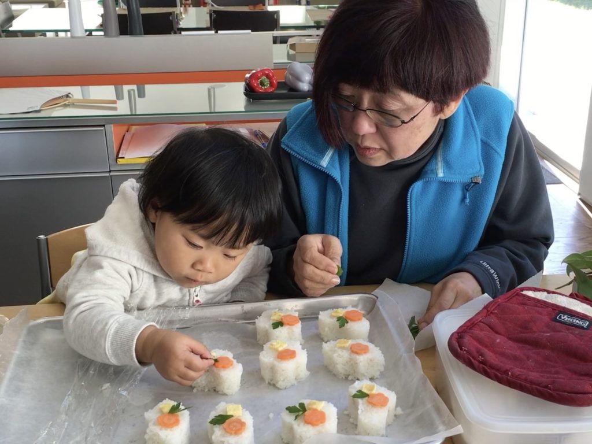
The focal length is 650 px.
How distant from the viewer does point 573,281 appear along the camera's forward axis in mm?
1241

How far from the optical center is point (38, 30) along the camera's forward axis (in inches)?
145

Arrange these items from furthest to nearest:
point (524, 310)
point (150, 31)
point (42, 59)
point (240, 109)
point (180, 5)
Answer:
point (180, 5), point (150, 31), point (42, 59), point (240, 109), point (524, 310)

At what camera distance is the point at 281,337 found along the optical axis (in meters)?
1.13

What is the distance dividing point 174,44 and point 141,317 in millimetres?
2192

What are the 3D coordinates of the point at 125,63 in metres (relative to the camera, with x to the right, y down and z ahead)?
(-0.82, -0.76, 3.13)

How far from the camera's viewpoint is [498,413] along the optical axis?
2.83 ft

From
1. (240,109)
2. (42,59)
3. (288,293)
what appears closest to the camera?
(288,293)

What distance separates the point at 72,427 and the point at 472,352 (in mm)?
587

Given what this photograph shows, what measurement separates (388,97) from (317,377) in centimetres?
50

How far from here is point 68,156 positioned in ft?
8.18

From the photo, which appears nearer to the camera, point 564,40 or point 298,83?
point 298,83

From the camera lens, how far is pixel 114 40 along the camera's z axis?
306 centimetres

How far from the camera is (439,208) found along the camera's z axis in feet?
4.57

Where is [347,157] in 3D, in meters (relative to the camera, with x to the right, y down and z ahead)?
(0.11, -0.14, 1.40)

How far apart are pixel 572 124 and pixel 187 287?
437 centimetres

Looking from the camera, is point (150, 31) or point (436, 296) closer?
point (436, 296)

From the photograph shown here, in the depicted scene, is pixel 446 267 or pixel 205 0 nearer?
pixel 446 267

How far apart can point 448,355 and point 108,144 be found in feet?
6.03

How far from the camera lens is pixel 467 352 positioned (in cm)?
94

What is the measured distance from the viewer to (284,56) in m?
3.57

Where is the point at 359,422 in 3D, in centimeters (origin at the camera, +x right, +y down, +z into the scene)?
(9, 29, 93)

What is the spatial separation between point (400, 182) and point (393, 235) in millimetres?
122
